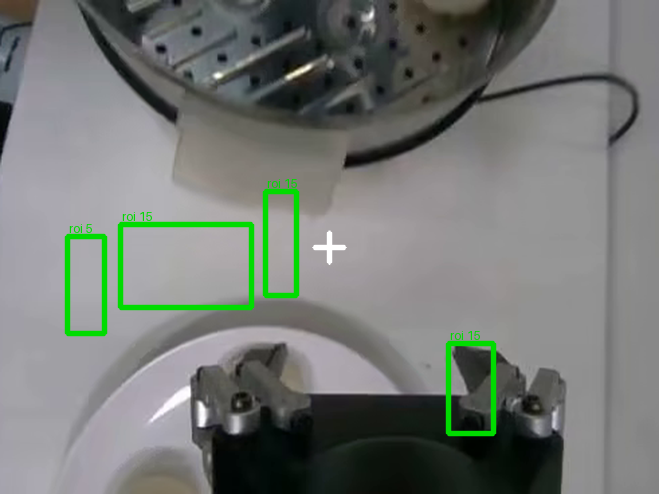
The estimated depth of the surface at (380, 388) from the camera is 0.387 m.
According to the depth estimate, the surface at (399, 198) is 0.432 m from the camera.
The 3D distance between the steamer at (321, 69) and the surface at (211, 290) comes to 0.216 m.
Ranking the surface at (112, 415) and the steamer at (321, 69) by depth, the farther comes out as the surface at (112, 415).
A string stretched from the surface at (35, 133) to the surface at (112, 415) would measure 0.255 m.
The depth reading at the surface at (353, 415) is 0.153 m.
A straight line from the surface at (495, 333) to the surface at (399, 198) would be 0.164 m long.
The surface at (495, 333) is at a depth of 0.423 m.
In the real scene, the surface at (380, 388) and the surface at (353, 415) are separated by 0.247 m, point to point.
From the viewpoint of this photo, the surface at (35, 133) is 0.401 m away.
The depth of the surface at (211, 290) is 0.399 m.
